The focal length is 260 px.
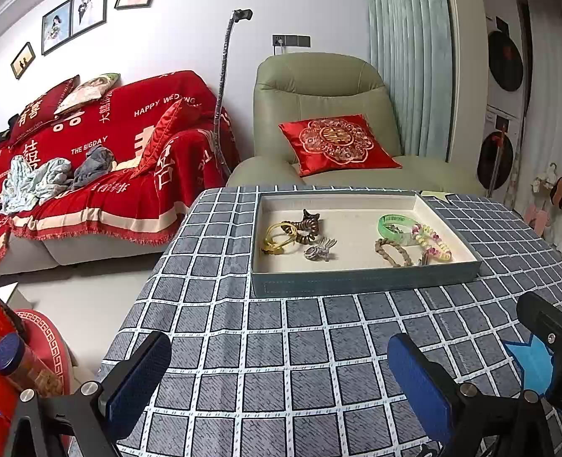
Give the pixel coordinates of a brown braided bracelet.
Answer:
(393, 252)

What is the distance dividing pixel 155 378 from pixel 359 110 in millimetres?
1387

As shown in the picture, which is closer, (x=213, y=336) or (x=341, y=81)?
(x=213, y=336)

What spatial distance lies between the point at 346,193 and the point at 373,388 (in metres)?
0.33

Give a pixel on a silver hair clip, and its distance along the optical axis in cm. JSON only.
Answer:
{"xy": [319, 250], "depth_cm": 32.5}

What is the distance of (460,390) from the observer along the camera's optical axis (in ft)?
0.18

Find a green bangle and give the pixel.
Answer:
(395, 225)

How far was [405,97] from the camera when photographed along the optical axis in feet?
3.93

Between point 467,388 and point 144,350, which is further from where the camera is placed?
point 144,350

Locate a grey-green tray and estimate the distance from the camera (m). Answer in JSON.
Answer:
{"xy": [363, 284], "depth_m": 0.260}

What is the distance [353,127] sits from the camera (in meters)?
1.05

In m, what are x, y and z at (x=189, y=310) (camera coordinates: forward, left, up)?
(0.257, 0.100, -0.087)

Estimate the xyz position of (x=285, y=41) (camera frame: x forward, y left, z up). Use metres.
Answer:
(1.424, -0.033, 1.284)

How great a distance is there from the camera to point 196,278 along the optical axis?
30.0 centimetres

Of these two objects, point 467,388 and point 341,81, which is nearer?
point 467,388

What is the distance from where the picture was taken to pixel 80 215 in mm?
871

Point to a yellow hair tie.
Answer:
(277,239)

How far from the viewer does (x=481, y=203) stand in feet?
1.63

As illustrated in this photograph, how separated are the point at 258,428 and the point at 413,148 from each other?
4.767 feet

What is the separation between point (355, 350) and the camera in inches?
8.06

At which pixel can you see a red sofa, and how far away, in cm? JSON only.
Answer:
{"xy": [102, 200], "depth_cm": 89.4}

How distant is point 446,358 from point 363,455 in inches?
4.78

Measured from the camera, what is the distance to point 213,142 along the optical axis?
904 mm
